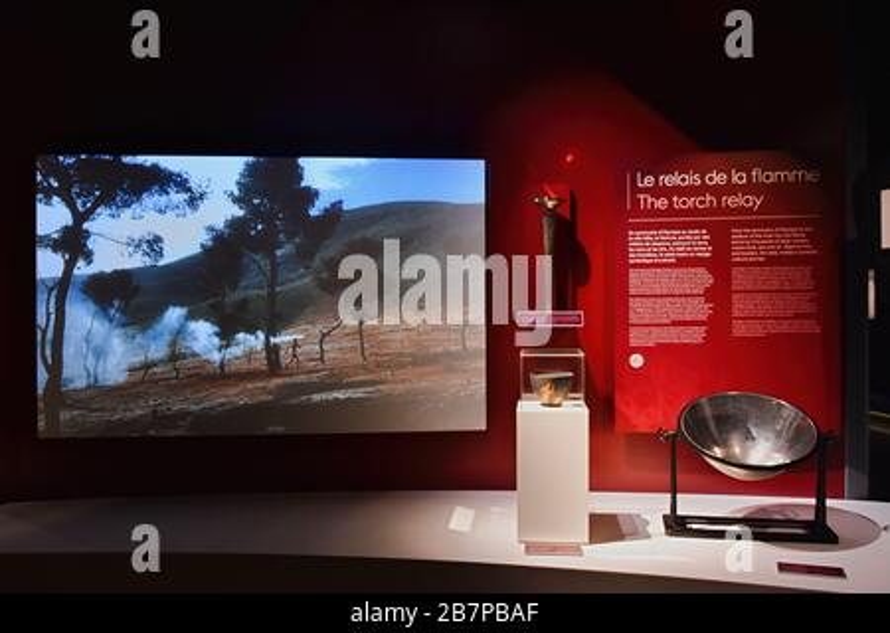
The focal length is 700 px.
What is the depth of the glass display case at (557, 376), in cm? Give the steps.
Opposite edges: (519, 375), (585, 375)
Real span: about 31.2 cm
Apparent span = 585 - 519 = 66 px
Distance from the camera = focal length * real span / apparent span = 700 * 31.2 / 66 = 330.9 cm
